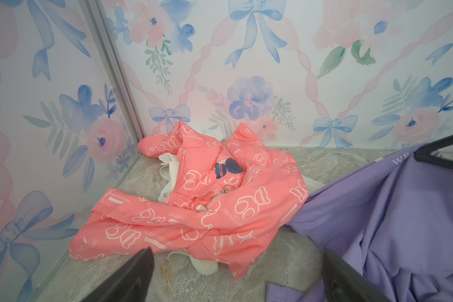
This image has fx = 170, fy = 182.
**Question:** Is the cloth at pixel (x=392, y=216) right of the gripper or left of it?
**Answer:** right

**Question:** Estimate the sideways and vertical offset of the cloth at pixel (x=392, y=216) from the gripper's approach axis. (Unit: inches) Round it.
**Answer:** right: 9 in, then down: 4 in

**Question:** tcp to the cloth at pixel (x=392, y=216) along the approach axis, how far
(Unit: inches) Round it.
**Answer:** roughly 5 in

